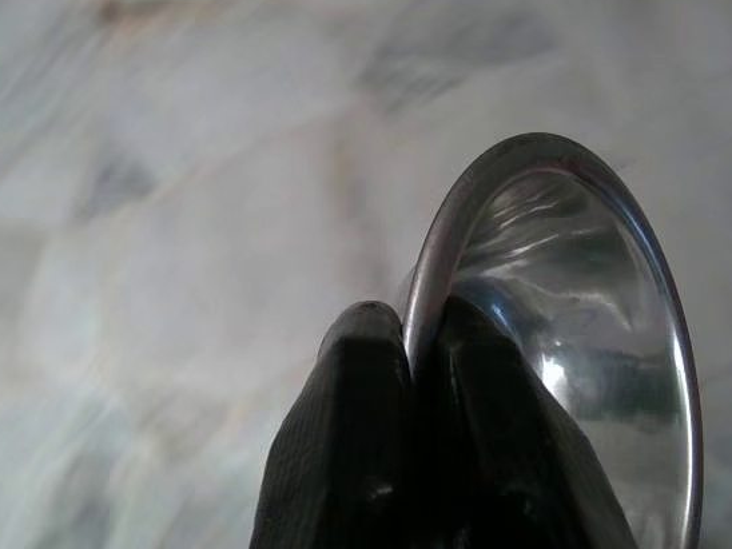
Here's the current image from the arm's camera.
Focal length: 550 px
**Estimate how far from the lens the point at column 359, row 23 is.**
80.6 cm

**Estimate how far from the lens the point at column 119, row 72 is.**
80.8 cm

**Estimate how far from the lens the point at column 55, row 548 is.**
69.8 cm

